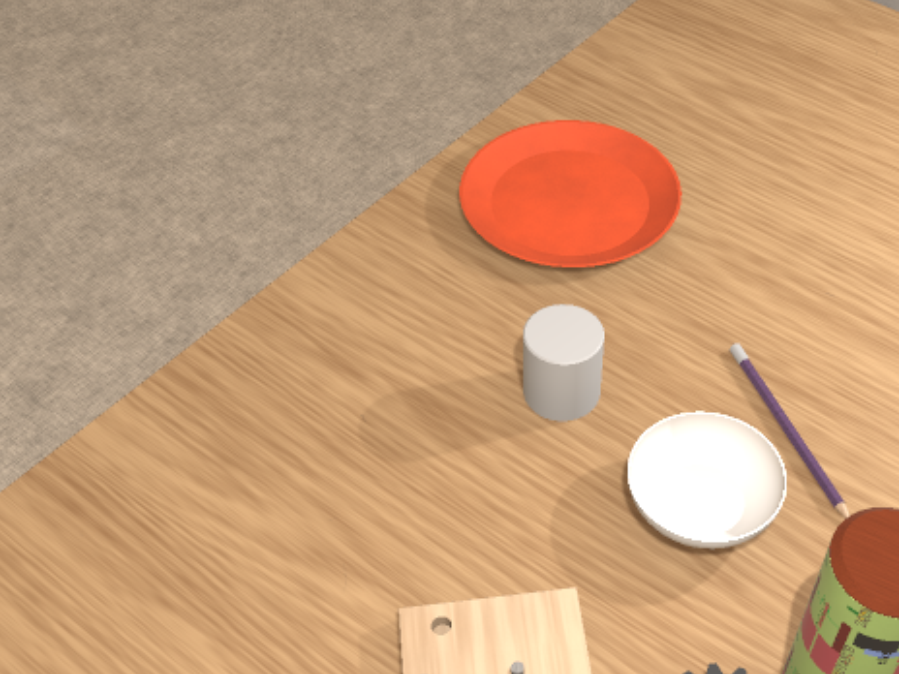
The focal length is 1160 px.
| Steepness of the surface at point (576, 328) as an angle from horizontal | 0° |
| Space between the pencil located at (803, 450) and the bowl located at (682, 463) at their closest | 2.8 centimeters |
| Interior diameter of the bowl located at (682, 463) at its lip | 8.4 centimeters |
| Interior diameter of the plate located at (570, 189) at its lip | 14.8 centimeters |
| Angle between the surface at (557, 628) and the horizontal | 0° |
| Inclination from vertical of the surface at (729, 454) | 50° |
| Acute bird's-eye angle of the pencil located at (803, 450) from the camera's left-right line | 71° |
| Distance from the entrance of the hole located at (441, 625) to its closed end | 0.9 centimeters |
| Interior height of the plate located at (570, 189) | 1.0 centimeters |
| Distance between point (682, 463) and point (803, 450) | 7.0 centimeters |
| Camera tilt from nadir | 42° |
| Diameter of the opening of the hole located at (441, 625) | 1.1 centimeters |
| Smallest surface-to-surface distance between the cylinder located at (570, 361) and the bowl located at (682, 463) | 4.5 centimeters |
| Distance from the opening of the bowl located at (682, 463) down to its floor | 2.5 centimeters |
